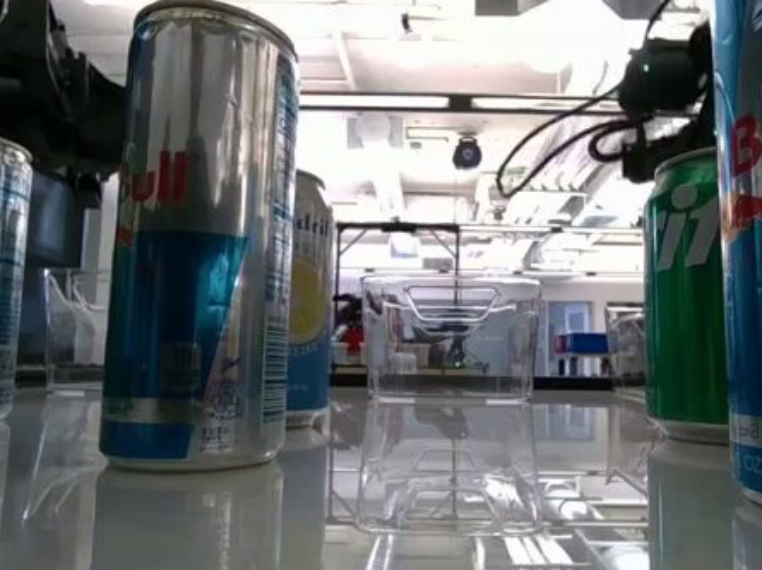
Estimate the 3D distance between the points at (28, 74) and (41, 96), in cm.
2.0
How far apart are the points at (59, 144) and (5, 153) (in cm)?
3.6
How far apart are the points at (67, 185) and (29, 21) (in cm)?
15.1
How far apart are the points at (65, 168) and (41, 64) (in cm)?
14.7
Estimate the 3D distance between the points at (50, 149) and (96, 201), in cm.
6.8
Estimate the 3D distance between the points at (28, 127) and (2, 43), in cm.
7.0
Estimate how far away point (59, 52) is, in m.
0.439
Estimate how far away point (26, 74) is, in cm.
33.3
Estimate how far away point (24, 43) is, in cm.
32.9
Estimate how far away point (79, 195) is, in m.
0.463
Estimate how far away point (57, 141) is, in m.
0.428
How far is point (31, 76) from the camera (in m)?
0.335
